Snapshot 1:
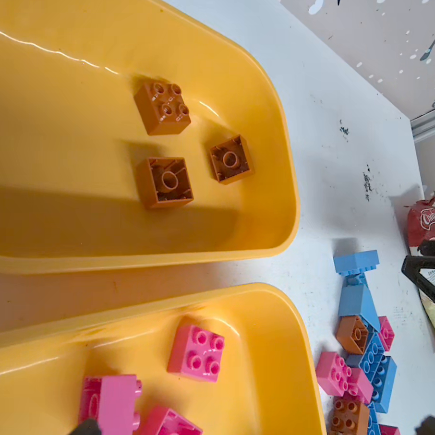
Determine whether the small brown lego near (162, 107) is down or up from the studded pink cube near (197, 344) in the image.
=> Up.
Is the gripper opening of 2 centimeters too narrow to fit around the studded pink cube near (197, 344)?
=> Yes.
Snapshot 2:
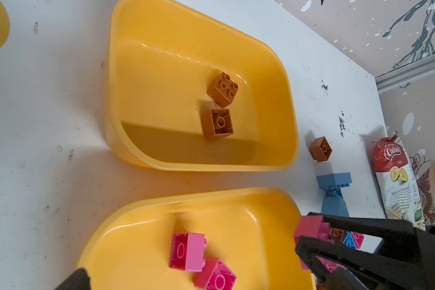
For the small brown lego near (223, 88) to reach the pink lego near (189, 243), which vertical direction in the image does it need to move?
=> Down.
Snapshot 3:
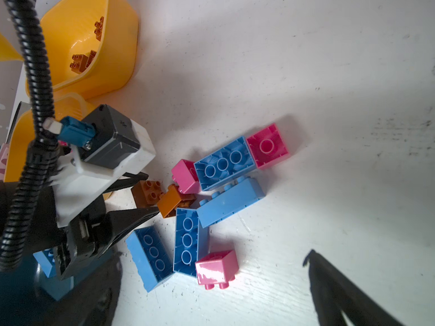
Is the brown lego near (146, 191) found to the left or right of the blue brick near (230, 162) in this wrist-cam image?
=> Left.
